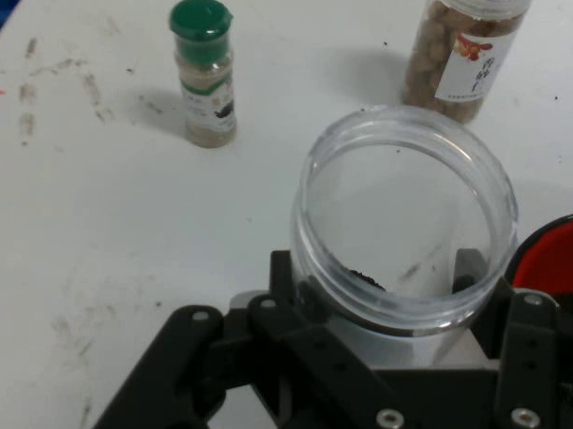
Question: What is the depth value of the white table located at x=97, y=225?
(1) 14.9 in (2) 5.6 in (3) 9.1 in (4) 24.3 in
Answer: (1) 14.9 in

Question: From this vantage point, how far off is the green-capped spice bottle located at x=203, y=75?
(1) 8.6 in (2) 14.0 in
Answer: (2) 14.0 in

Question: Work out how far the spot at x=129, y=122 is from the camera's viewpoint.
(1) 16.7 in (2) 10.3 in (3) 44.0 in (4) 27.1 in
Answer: (1) 16.7 in

